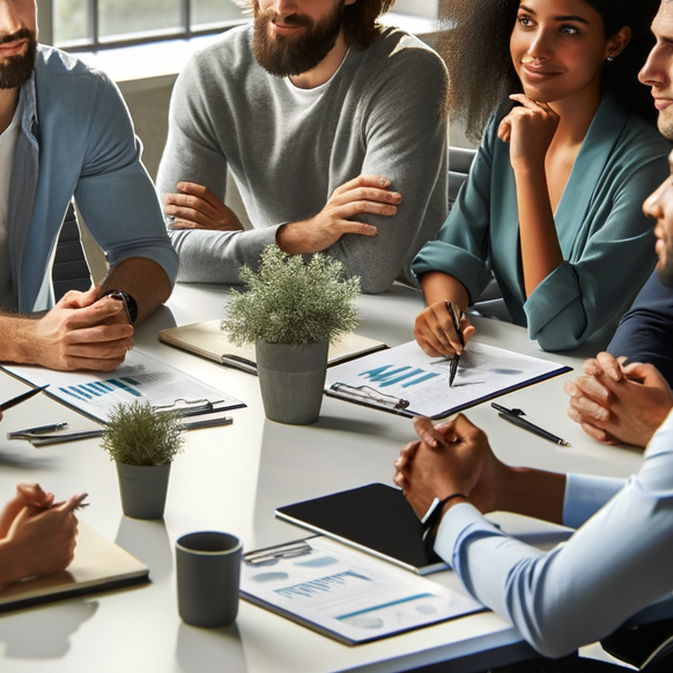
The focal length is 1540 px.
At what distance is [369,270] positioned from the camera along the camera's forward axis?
9.71 feet

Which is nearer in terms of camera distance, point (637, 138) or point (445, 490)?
point (445, 490)

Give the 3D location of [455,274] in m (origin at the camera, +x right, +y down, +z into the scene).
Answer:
(0.22, -0.11, 2.84)

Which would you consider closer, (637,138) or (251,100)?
(637,138)

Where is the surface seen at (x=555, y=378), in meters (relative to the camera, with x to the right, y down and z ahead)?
(0.35, 0.07, 2.48)

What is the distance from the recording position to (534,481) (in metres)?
1.95

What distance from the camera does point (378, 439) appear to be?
7.25 ft

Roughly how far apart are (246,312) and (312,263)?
12cm

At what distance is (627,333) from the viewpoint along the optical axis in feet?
8.15

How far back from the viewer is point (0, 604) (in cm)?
168

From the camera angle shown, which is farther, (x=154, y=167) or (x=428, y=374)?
(x=154, y=167)

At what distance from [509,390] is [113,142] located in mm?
1072

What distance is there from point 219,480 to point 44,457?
10.2 inches

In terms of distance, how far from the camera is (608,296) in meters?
2.66

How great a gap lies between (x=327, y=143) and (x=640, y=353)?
1.11m

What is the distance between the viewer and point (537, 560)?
5.44ft

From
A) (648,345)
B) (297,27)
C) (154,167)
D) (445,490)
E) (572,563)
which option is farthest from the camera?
(154,167)

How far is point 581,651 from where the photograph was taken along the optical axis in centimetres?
321

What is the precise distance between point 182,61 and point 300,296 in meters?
2.76

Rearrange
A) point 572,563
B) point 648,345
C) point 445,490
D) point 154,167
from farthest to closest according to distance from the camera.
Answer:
point 154,167
point 648,345
point 445,490
point 572,563

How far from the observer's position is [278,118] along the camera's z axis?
3.34m

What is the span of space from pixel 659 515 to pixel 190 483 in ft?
2.36

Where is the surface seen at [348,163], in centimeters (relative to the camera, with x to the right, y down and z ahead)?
(3, -37, 326)
